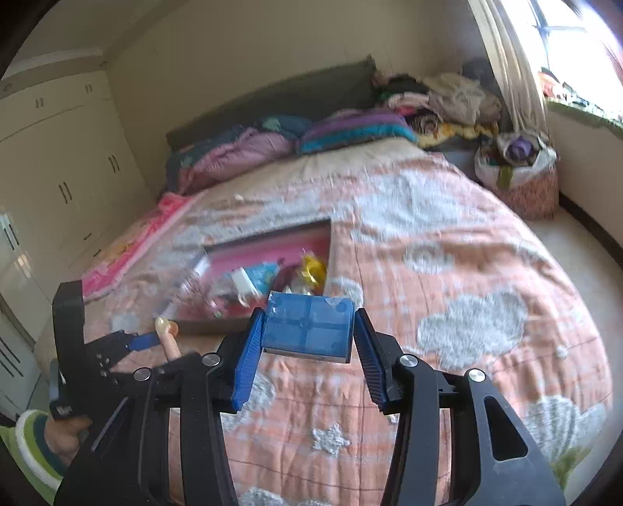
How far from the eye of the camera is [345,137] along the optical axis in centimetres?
110.7

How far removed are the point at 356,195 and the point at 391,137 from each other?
28.56 inches

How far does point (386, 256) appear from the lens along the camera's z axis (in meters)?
0.35

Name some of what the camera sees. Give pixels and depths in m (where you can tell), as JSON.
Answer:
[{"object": "shallow dark tray", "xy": [329, 241]}, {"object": "small blue plastic box", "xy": [307, 329], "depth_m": 0.110}]

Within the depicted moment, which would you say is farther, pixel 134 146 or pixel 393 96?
pixel 134 146

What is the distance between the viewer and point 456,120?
3.868 ft

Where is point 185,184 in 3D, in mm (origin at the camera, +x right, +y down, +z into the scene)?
(-787, -452, 1330)

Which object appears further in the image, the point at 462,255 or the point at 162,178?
the point at 162,178

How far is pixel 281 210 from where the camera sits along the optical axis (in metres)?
0.64

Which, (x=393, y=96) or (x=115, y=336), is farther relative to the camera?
(x=393, y=96)

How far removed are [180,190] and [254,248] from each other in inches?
47.07

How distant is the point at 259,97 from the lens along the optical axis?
1801mm

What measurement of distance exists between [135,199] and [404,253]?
3.08 m

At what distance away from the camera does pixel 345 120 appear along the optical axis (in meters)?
1.12

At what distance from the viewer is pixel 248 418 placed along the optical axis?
0.21 m

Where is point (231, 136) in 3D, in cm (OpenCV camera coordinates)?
(-50.8, -76.8, 135.0)

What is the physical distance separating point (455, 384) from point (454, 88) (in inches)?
71.87

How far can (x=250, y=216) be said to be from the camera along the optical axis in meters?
0.67
